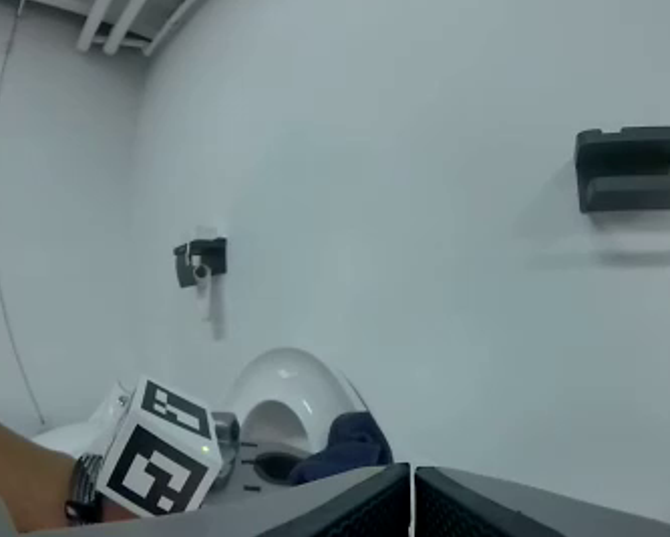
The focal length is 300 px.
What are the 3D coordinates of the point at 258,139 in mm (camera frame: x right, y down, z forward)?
(-232, -377, 906)

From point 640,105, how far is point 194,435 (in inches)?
27.22

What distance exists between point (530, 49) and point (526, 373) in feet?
1.94

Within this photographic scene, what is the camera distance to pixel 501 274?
1.482 ft

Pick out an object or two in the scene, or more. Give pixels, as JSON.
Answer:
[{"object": "toilet", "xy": [296, 397]}]

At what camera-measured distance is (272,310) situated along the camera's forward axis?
81.8 cm

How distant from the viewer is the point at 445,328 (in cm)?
50.9

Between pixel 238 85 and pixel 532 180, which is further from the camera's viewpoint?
pixel 238 85

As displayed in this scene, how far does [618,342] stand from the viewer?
32.0 cm

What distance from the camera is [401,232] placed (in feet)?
1.91

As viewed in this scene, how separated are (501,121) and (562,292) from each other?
12.49 inches

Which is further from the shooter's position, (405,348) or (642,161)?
(405,348)

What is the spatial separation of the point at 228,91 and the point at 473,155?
3.118 ft

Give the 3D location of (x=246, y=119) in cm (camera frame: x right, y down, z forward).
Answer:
(-28.9, -46.8, 95.9)

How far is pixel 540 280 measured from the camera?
41.0cm

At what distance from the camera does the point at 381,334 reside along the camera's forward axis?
1.957 ft

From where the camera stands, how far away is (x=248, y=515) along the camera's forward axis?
0.226 feet

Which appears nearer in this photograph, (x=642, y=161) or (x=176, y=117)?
(x=642, y=161)
